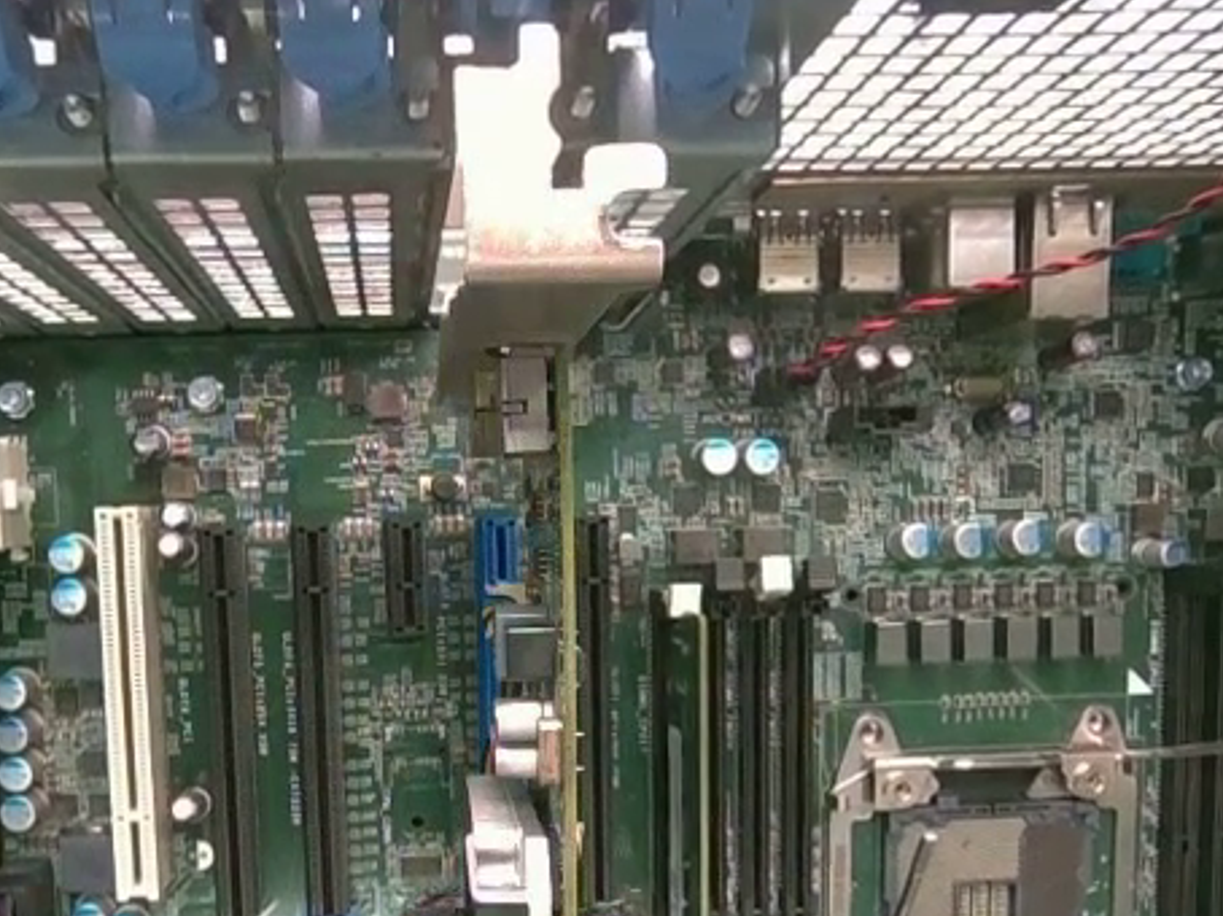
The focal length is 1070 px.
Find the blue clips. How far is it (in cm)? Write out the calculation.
Pixel: (138, 25)
Endpoints: (98, 43), (205, 28)
Apparent span = √((205 − 98)² + (43 − 28)²) = 108 px
Real span ≈ 1.2 cm
Distance from the camera = focal length × real span ÷ apparent span = 1070 × 1.2 ÷ 108 = 11.9 cm
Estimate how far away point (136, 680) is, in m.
0.229
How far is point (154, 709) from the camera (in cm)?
23.4
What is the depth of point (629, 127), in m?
0.132
